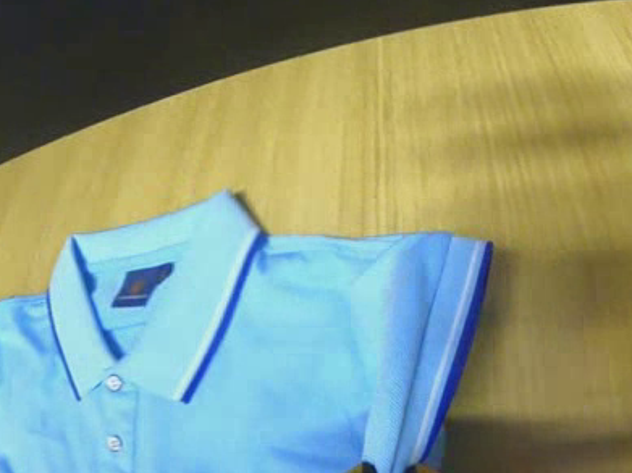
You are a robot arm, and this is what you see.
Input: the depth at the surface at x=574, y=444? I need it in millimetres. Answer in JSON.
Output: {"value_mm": 156}
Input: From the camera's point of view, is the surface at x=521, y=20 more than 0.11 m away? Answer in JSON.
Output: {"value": true}
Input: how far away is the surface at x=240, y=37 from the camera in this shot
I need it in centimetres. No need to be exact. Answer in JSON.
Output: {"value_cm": 31}
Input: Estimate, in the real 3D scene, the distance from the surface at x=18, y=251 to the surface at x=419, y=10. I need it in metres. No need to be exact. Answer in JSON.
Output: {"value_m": 0.36}
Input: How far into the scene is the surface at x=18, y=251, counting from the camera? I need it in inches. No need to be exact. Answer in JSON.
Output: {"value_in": 15}
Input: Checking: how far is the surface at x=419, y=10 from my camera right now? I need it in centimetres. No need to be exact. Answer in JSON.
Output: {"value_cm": 28}
